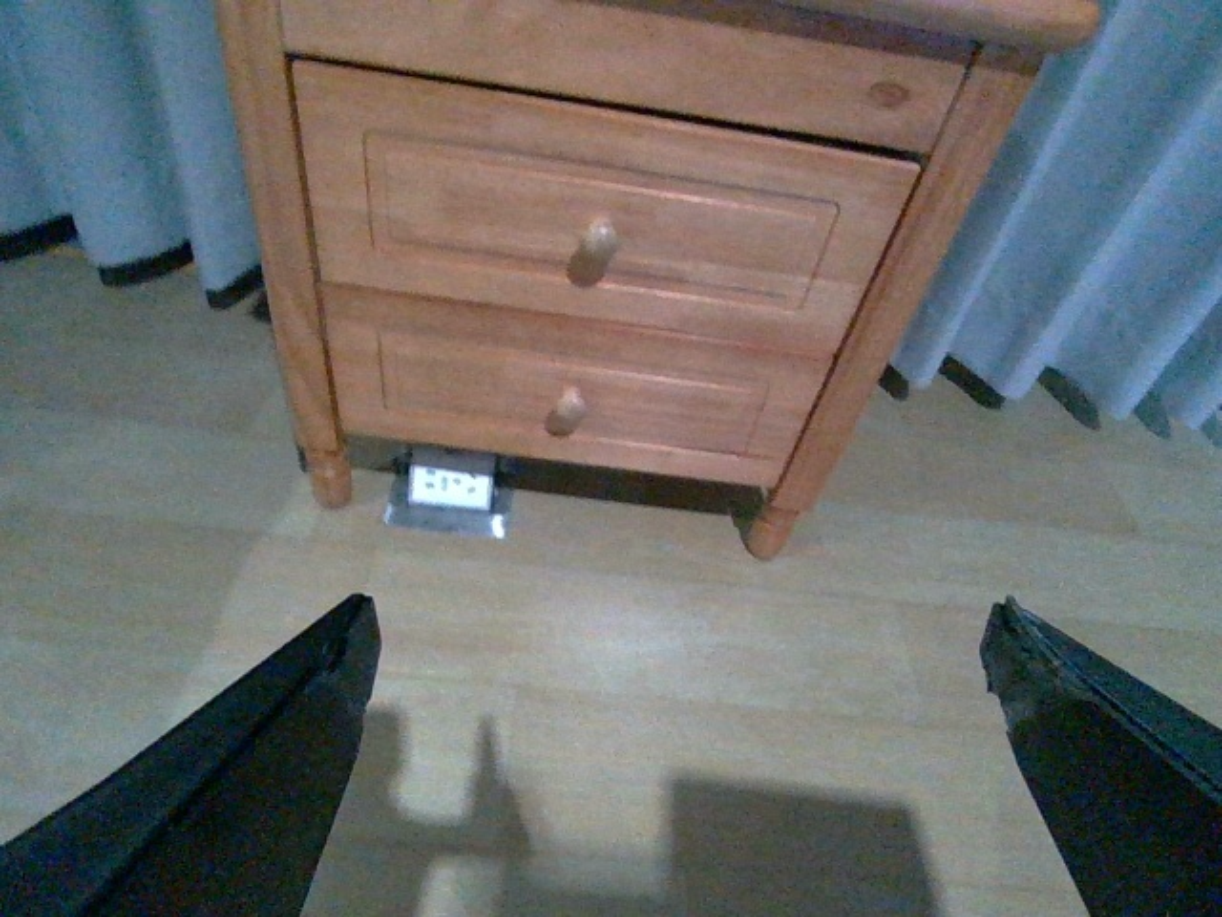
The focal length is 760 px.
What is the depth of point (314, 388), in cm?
57.0
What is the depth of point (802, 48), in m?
0.393
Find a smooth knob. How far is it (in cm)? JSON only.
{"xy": [569, 409], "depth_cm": 57.4}
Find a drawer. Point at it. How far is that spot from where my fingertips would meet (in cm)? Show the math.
Where the fingertips would meet: at (677, 630), depth ≈ 10.2 cm
Drawer: at (478, 195), depth ≈ 45.4 cm
Ahead = object depth − fingertip depth = 45.4 − 10.2 = 35.2 cm
Right of the fingertips ≈ -8.8 cm
Down from the fingertips ≈ -18.5 cm
Distance = √(ahead² + right² + down²) = √(35.2² + (-8.8)² + (-18.5)²) = 40.7 cm
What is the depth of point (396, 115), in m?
0.424
